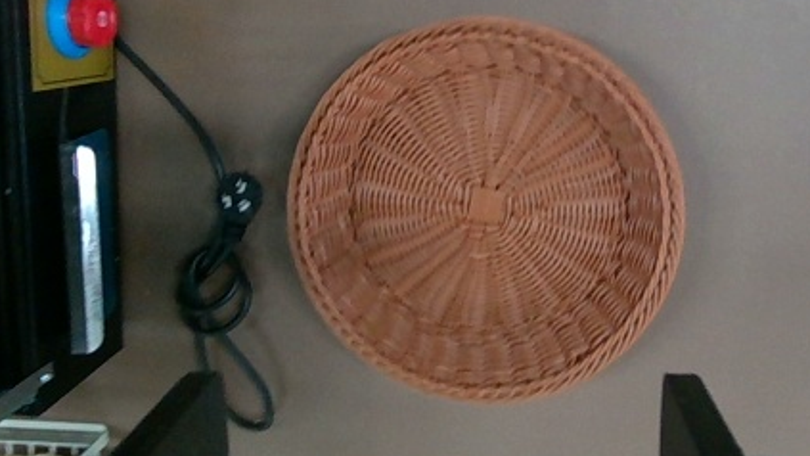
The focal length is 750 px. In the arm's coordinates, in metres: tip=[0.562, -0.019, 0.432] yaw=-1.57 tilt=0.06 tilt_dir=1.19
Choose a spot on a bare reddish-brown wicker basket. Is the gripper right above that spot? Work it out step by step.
Bare reddish-brown wicker basket: pixel (485, 207)
Spot straight below the gripper: (514, 136)
Offset right in the image ≈ -0.023 m
Offset up in the image ≈ -0.057 m
Image right, in the arm's axes = (cos(yaw), sin(yaw)) = (cos(-1.57), sin(-1.57)) = (0.001, -1.000)
Image up, in the arm's axes = (-sin(yaw), cos(yaw)) = (1.000, 0.001)
Move = offset right × image right + offset up × image up = -0.023 × (0.001, -1.000) + (-0.057) × (1.000, 0.001) = (-0.057, 0.023) m
Target = tip + move = (0.562, -0.019) + (-0.057, 0.023) = (0.505, 0.004) m
Length of the move = √((-0.057)² + 0.023²) = 0.061 m
Lined up (within 0.02 m)? 0.061 ≥ 0.02, so no
